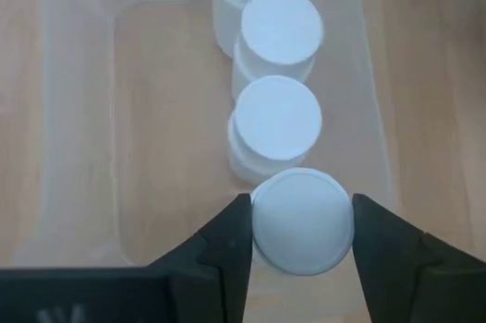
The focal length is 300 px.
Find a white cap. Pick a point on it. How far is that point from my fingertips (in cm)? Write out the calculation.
Where the fingertips would meet: pixel (294, 216), depth: about 10.9 cm
White cap: pixel (302, 210), depth: about 9.4 cm
Ahead = object depth - fingertip depth = 9.4 - 10.9 = -1.5 cm
Right of the fingertips: about 0.1 cm
Down from the fingertips: about -0.4 cm
Straight-line distance = sqrt(ahead^2 + right^2 + down^2) = sqrt((-1.5)^2 + 0.1^2 + (-0.4)^2) = 1.6 cm
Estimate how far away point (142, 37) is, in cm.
18.8
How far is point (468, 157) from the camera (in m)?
0.20
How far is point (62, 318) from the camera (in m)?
0.04
